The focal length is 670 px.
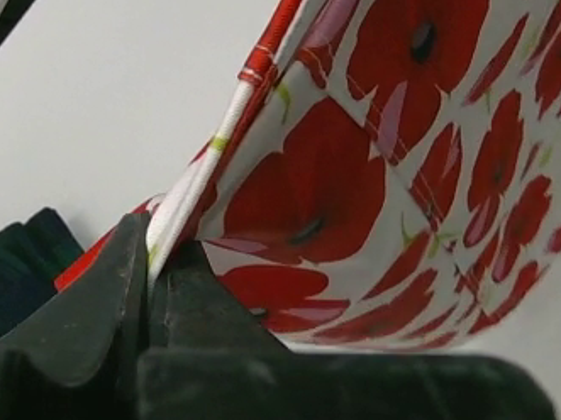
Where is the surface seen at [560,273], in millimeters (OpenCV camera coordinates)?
(191, 43, 493)

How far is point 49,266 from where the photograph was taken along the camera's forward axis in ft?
1.803

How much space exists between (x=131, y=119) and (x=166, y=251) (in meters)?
0.538

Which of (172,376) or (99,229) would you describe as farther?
(99,229)

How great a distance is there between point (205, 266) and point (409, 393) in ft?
0.257

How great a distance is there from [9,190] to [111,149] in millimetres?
119

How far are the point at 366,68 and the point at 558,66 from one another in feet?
0.534

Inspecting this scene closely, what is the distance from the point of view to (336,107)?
14.1cm

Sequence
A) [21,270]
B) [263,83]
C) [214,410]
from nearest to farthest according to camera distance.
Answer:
1. [214,410]
2. [263,83]
3. [21,270]

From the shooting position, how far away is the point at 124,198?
60.3cm

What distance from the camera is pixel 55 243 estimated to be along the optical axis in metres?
0.561

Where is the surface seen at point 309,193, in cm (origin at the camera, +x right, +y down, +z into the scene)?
(0.6, -0.4, 15.0)

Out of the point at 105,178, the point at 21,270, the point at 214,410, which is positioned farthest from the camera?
the point at 105,178

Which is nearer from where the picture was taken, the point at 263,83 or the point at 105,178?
the point at 263,83

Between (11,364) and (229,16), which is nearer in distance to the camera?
(11,364)

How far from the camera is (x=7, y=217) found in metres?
0.634

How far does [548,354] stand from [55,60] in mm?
530

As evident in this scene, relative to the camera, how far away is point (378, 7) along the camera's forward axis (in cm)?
13.6

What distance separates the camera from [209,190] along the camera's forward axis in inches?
4.64

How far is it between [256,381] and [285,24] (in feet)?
0.298

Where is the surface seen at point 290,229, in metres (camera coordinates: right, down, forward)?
(0.002, 0.004, 0.151)

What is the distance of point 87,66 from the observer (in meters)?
0.664

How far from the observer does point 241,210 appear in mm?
131
